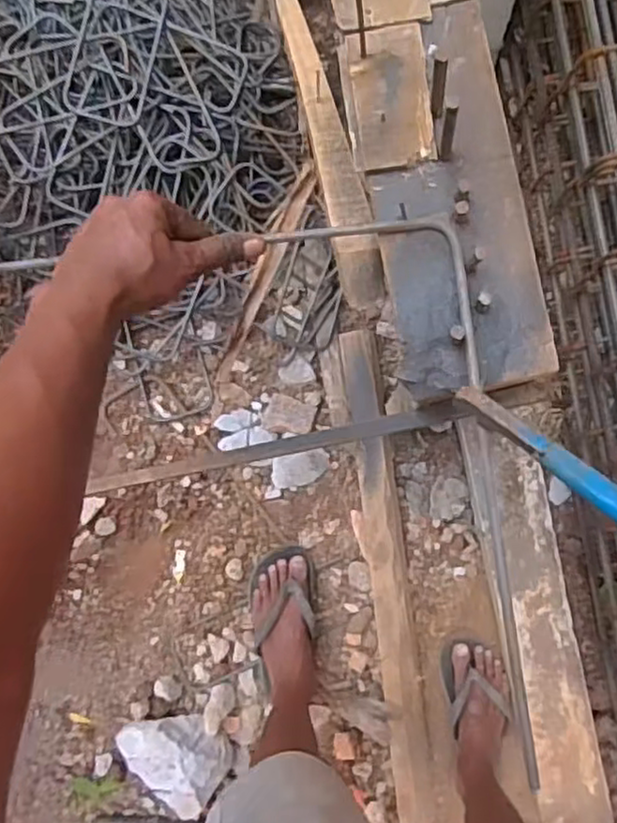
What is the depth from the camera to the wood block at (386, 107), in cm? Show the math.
Edges: (377, 29), (397, 168)
Physical size across the line of sight: about 11.5 cm
Size in the image = sqrt((397 - 377)^2 + (168 - 29)^2) = 140 px
Focal length: about 680 px
Depth = focal length * physical size / size in the image = 680 * 11.5 / 140 = 55.9 cm
